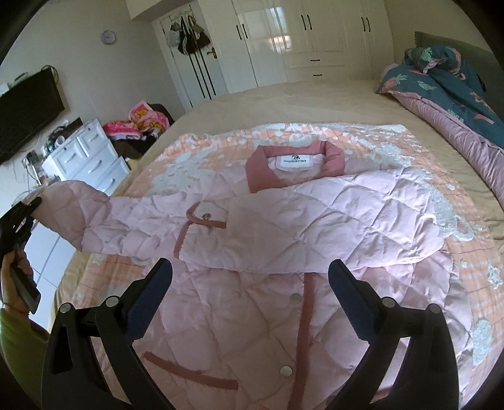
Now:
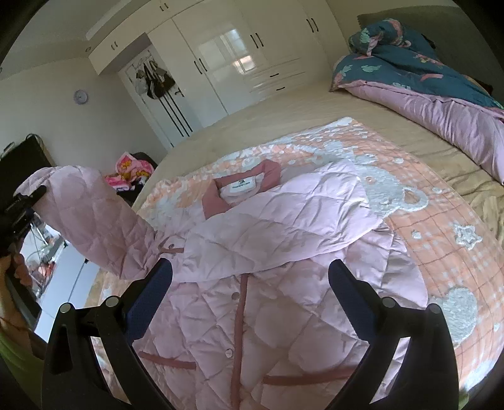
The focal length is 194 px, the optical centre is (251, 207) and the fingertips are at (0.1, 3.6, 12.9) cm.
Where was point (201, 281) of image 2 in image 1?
[247, 271]
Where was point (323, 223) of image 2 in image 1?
[403, 232]
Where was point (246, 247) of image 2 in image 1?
[319, 239]
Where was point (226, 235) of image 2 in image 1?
[290, 218]
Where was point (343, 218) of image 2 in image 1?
[419, 232]
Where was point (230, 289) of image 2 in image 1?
[292, 289]
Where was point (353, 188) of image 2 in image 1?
[427, 202]
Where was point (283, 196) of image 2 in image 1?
[359, 189]
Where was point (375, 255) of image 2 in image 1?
[442, 276]
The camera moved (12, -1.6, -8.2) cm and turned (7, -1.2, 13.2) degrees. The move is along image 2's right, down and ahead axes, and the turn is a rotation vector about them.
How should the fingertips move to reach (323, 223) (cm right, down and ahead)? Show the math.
In image 1: (403, 232)
Lens distortion: too large to triangulate
Estimated depth ≈ 29.4 cm
Right of the camera ≈ 11.7 cm
Down from the camera ≈ 2.6 cm
From the fingertips = (right, down, depth) − fingertips = (11.7, 2.6, 29.4) − (0.1, 3.6, 12.9) = (11.6, -1.0, 16.5) cm
Between the fingers? no
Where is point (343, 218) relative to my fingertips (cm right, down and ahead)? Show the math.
In image 1: (419, 232)
Lens distortion: too large to triangulate
Estimated depth ≈ 28.3 cm
Right of the camera ≈ 14.7 cm
Down from the camera ≈ 1.8 cm
From the fingertips = (right, down, depth) − fingertips = (14.7, 1.8, 28.3) − (0.1, 3.6, 12.9) = (14.6, -1.8, 15.4) cm
Between the fingers? no
